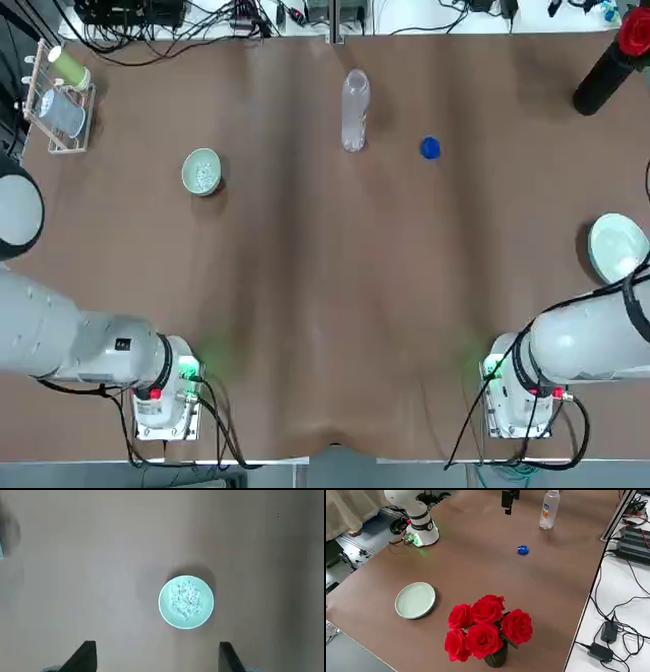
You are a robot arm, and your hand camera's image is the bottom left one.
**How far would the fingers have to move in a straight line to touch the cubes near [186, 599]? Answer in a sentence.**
Right now, the cubes near [186, 599] is 0.424 m from the gripper tips.

